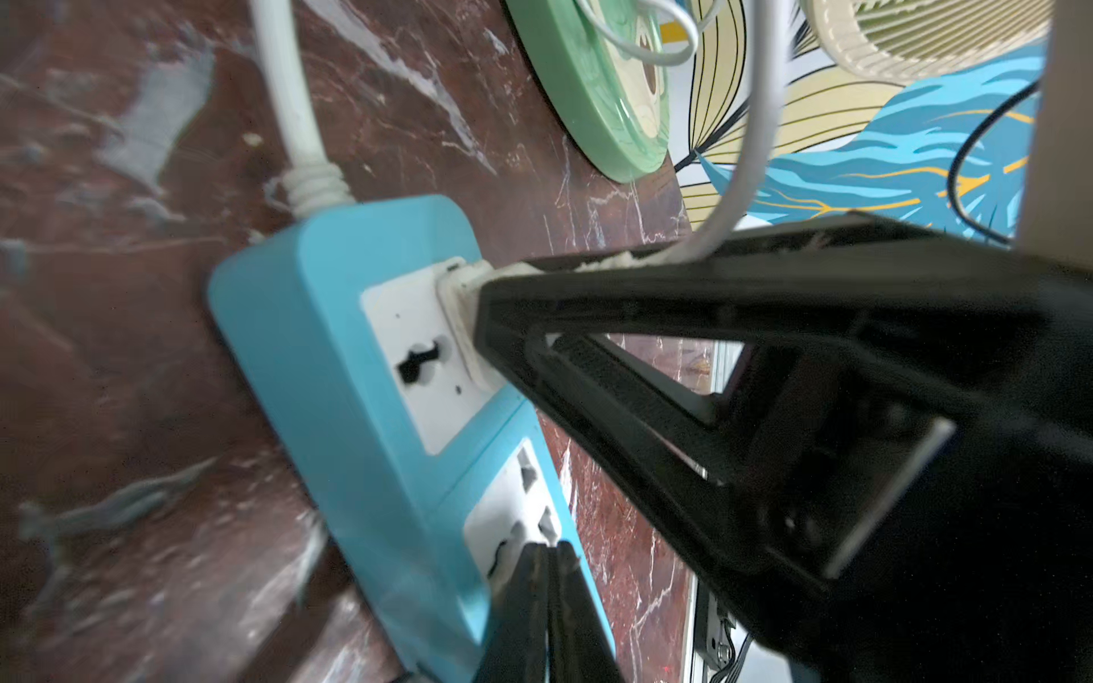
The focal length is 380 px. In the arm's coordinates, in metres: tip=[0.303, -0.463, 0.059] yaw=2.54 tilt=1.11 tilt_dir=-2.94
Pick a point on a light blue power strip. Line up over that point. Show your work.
Light blue power strip: pixel (396, 496)
Where the gripper would land: (545, 557)
Offset right in the picture ≈ -0.039 m
Offset up in the picture ≈ 0.017 m
Picture right, in the arm's axes = (cos(yaw), sin(yaw)) = (cos(2.54), sin(2.54)) = (-0.824, 0.566)
Picture up, in the arm's axes = (-sin(yaw), cos(yaw)) = (-0.566, -0.824)
Move = offset right × picture right + offset up × picture up = -0.039 × (-0.824, 0.566) + 0.017 × (-0.566, -0.824) = (0.023, -0.036) m
Goal = tip + move = (0.303, -0.463) + (0.023, -0.036) = (0.326, -0.499) m
Length of the move = √(0.023² + (-0.036)²) = 0.043 m
Lined up already (within 0.02 m)? 0.043 ≥ 0.02, so no
